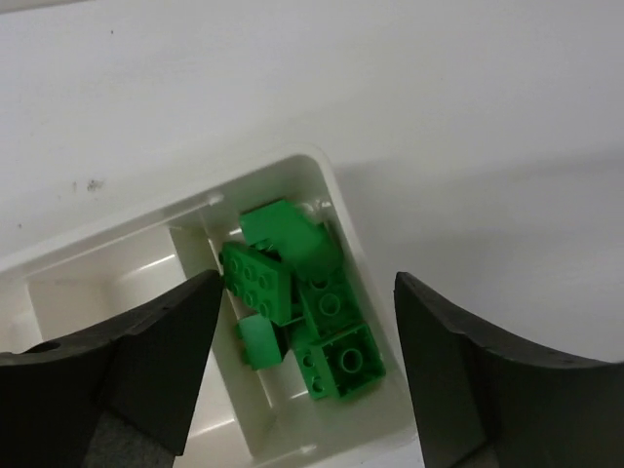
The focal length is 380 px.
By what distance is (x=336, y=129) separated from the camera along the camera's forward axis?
0.271 meters

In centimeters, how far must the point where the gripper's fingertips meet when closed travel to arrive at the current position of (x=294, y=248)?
7.2

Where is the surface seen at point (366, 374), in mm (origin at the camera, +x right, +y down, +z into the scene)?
(25, 80, 213)

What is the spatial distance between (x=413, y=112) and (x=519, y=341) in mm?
217

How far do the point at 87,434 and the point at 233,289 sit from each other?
0.549ft

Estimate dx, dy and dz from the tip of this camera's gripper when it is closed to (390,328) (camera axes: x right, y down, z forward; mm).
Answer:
(36, 23, 16)

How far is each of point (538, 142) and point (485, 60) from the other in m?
0.069

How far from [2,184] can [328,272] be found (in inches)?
9.96

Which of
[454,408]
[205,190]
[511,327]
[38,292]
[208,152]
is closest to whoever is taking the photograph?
[454,408]

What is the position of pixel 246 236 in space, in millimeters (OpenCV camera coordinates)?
(-45, 3, 232)

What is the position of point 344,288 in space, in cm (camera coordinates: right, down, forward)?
(1.4, 3.4, 23.1)

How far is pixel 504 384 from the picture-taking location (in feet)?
0.199

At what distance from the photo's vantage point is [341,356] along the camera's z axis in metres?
0.208

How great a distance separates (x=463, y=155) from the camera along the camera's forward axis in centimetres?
26.4

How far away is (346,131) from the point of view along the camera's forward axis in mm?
270

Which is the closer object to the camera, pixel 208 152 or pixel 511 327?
pixel 511 327

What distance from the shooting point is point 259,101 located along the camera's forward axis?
0.276 meters

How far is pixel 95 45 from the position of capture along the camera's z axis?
28.6 cm

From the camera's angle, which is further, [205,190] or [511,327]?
[511,327]

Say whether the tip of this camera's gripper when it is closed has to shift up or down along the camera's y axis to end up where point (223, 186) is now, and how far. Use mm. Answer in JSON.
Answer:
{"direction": "up", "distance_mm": 40}

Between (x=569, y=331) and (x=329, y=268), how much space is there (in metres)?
0.168

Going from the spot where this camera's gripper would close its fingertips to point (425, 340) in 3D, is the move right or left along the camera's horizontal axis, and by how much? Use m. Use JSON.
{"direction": "right", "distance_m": 0.035}

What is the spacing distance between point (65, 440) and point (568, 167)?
30.1cm

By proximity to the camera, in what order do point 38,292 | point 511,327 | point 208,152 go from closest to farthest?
point 38,292
point 511,327
point 208,152

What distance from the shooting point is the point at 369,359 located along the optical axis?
0.215 meters

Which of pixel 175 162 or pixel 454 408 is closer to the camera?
pixel 454 408

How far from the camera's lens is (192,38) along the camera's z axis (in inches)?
11.11
